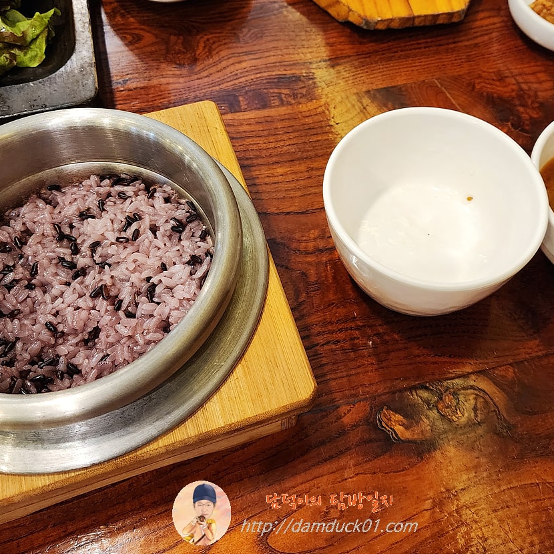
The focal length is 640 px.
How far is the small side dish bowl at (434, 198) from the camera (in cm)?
34.1
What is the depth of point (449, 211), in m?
0.312
